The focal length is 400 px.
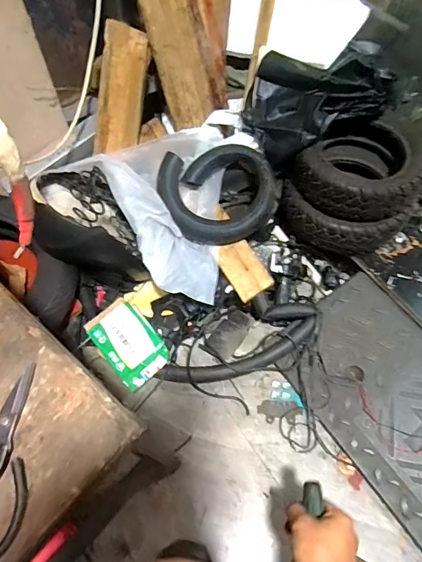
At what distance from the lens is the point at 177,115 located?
84.8 centimetres

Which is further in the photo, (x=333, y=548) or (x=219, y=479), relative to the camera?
(x=219, y=479)

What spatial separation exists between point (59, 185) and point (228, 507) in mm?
670

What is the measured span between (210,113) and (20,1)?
0.366m

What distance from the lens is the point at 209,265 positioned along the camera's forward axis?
0.795 m

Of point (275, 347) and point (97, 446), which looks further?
point (275, 347)

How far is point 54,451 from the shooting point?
0.363 meters

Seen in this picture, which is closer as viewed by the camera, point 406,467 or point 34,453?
point 34,453

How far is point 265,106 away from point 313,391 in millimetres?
559

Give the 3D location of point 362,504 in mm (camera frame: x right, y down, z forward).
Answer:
(255, 378, 680)

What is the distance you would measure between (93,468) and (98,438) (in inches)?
0.97

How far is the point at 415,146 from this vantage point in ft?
2.518

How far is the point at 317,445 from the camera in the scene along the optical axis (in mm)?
720

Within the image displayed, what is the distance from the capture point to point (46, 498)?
34.5 centimetres

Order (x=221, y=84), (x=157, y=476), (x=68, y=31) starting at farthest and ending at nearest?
(x=221, y=84) → (x=68, y=31) → (x=157, y=476)

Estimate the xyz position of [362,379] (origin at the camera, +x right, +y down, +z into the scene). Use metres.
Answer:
(0.280, 0.182, 0.745)

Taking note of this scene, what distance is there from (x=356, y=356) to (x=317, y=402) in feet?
0.375

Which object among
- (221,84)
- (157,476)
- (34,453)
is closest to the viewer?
(34,453)

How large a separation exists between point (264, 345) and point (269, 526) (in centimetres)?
31.0

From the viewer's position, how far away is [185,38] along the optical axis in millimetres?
763

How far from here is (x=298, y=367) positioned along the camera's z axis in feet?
2.499

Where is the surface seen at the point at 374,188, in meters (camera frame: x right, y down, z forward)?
(0.289, -0.164, 0.711)

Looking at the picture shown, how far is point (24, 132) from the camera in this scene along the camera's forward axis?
80.7 centimetres
